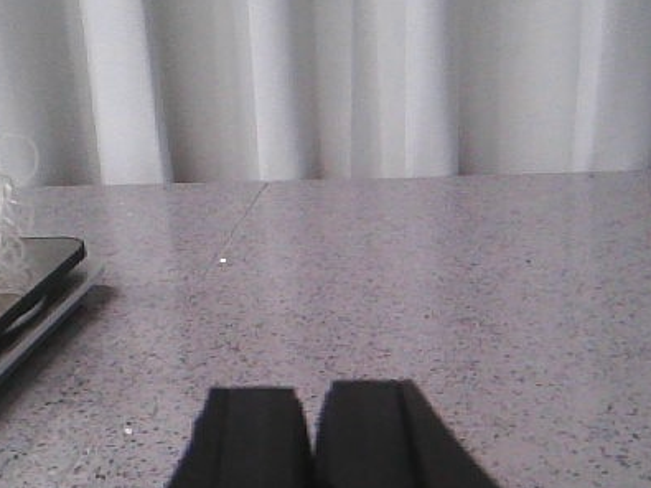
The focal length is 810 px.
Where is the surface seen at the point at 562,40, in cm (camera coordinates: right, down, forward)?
(19.6, -16.9, 68.0)

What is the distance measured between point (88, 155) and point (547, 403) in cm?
55.3

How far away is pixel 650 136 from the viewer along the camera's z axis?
69.3cm

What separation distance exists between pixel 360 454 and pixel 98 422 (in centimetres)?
28.1

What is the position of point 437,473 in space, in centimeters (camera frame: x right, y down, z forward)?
(1.1, 2.4, 8.5)

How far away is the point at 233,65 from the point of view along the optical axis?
2.380 feet

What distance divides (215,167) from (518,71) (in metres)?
0.282

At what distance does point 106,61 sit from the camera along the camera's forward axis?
0.714 m

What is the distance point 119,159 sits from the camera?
74.4 centimetres

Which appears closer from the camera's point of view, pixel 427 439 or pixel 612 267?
pixel 427 439

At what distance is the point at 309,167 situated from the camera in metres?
0.733

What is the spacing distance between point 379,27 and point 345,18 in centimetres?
3.0

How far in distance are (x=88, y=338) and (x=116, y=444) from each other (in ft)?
0.360

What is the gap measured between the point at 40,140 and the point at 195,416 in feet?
1.605

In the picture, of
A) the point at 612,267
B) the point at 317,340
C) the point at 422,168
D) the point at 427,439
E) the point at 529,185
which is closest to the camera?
the point at 427,439

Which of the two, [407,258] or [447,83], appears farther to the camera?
[447,83]

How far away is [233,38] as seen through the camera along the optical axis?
717 mm

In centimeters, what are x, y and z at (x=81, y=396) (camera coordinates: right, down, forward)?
(-11.2, 7.0, 37.1)

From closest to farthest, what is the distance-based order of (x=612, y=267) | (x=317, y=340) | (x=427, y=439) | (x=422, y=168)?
1. (x=427, y=439)
2. (x=317, y=340)
3. (x=612, y=267)
4. (x=422, y=168)

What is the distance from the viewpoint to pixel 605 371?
1.222 feet

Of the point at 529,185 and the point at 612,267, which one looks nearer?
the point at 612,267

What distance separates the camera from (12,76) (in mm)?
725

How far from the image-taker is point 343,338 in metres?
0.416
